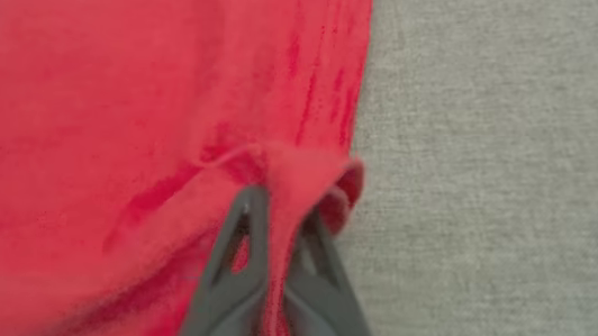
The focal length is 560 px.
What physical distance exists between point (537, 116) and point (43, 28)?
16.8 centimetres

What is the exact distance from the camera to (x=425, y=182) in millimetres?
150

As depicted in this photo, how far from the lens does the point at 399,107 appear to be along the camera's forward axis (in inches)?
6.50

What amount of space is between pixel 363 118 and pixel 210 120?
0.04 meters

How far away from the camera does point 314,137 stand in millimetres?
156

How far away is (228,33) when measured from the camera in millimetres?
181

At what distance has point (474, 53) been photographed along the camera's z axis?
0.17 meters

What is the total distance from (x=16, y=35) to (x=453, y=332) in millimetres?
175

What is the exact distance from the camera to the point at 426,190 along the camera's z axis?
5.87 inches

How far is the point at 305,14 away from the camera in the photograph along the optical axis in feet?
0.61

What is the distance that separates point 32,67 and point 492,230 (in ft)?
0.51

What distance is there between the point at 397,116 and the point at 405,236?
0.128ft

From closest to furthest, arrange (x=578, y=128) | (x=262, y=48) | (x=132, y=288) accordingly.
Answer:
(x=132, y=288) → (x=578, y=128) → (x=262, y=48)

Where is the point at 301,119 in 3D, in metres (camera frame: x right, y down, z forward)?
(0.001, -0.014, 0.160)

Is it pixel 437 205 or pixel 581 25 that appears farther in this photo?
pixel 581 25

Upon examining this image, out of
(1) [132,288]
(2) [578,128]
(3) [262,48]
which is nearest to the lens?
(1) [132,288]

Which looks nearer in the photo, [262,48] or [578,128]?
[578,128]

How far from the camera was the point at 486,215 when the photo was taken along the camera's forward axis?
0.14m

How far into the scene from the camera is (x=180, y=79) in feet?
0.58

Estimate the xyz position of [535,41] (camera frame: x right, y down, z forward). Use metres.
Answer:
(0.075, -0.040, 0.176)

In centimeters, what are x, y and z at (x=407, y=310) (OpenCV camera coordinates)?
(2.6, 3.4, 13.2)
